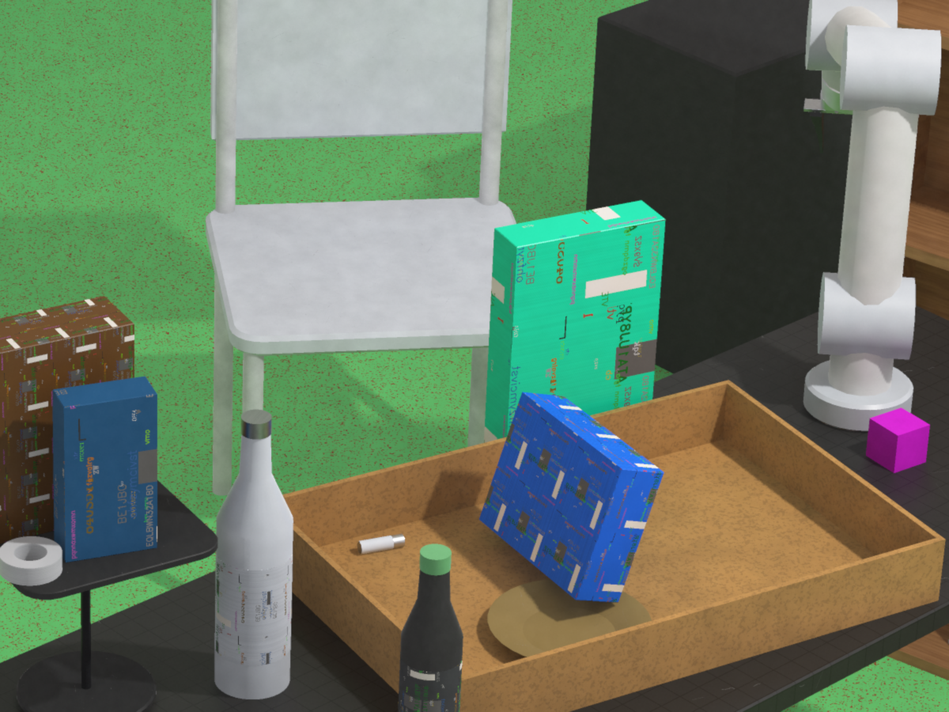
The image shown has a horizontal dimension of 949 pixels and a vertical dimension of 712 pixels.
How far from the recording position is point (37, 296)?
605.3cm

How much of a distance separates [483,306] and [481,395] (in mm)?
447

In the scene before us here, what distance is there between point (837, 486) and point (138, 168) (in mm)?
2676

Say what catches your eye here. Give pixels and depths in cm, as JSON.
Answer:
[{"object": "bottle", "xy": [432, 641], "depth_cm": 356.0}]

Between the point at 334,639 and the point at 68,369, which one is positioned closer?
the point at 68,369

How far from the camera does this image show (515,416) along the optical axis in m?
3.962

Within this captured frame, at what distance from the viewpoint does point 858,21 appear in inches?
170.93

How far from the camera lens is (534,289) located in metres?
4.035

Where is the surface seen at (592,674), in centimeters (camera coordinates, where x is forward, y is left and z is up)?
(372.7, -11.8, -31.8)

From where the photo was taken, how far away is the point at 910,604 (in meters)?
3.933

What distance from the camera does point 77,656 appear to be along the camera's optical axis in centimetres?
377.1

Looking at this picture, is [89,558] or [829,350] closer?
[89,558]

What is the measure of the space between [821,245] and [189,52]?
5.135ft

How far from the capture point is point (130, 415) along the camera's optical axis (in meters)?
3.524

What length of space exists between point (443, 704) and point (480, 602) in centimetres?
32.4

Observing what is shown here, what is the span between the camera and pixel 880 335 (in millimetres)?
4233

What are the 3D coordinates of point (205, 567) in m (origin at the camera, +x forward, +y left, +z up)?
(5.317, 0.384, -0.302)
